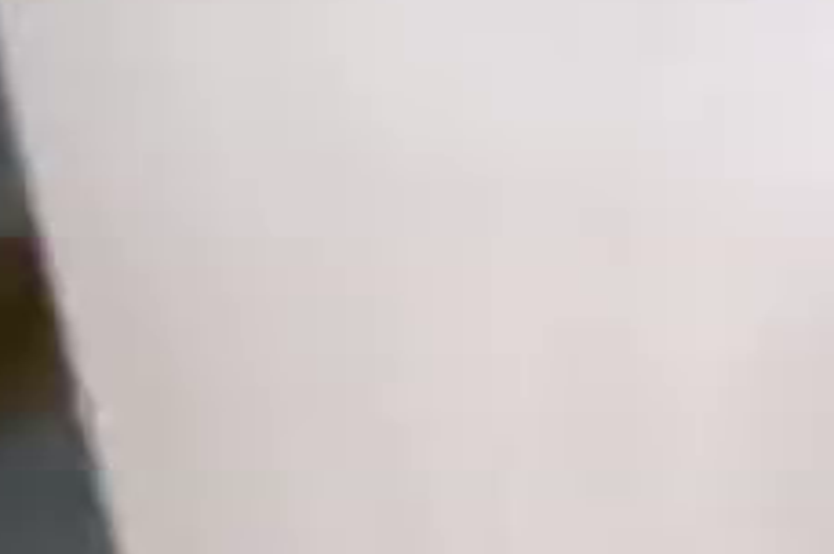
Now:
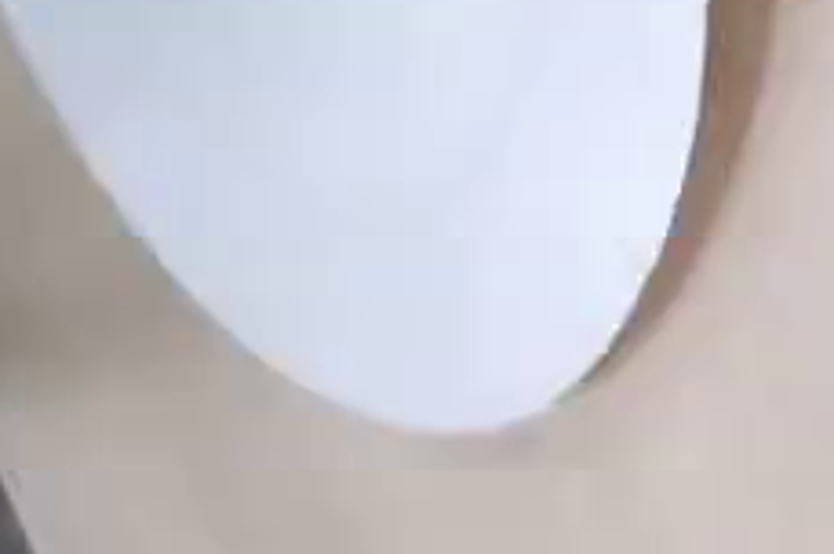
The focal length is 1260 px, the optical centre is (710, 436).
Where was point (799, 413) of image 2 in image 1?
out of view
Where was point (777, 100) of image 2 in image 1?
out of view
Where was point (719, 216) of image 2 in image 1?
out of view
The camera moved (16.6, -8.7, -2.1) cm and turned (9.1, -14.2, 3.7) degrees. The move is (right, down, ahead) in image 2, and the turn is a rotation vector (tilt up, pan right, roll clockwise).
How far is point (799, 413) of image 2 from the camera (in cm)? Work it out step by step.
Same point in image 1: out of view, so can't triangulate
Depth by eye ~ 15.9 cm
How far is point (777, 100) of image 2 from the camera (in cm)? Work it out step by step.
Same point in image 1: out of view, so can't triangulate
Depth by eye ~ 14.2 cm
